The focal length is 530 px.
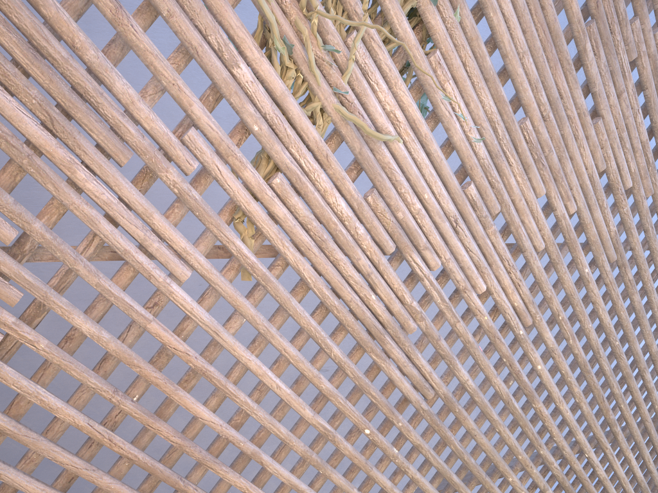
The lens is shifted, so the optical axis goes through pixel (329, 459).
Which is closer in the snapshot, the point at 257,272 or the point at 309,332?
the point at 257,272

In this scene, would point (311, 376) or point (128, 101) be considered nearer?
point (128, 101)

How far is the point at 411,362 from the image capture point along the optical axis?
146 centimetres

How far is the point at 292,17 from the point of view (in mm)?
1002

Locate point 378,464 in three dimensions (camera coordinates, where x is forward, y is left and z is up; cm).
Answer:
(158, -15, -2)

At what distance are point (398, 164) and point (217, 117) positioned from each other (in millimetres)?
1414

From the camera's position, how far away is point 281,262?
1.21m

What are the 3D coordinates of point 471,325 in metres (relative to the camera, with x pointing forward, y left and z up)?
(3.19, -0.86, 0.80)

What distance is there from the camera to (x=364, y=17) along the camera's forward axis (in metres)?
1.03

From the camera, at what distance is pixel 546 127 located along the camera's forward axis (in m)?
1.42

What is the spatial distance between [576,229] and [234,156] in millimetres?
1197

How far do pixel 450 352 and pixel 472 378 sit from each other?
0.20m

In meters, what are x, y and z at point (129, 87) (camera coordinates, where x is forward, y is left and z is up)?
(0.90, 0.34, 0.63)

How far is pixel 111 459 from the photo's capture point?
2549 mm

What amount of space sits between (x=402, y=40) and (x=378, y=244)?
0.41m

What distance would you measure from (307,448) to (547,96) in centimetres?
112

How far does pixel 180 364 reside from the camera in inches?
99.8

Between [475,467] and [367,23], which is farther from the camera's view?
[475,467]

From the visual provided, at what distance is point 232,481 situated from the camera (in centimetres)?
126

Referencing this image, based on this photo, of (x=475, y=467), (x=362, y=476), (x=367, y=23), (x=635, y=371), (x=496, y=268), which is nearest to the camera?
(x=367, y=23)

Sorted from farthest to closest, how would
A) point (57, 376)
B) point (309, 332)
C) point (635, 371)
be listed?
point (635, 371), point (57, 376), point (309, 332)

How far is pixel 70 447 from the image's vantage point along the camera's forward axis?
2.45 metres

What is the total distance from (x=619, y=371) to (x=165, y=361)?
1.77 metres
